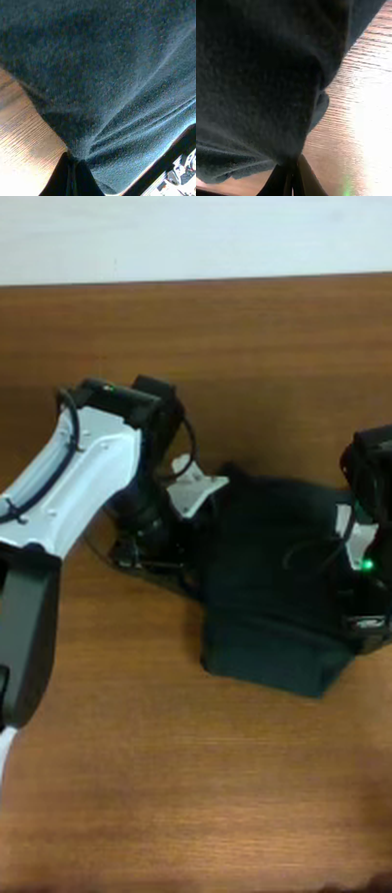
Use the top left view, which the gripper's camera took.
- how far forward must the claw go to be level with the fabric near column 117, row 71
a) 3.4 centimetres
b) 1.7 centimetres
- b
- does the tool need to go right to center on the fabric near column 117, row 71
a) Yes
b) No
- a
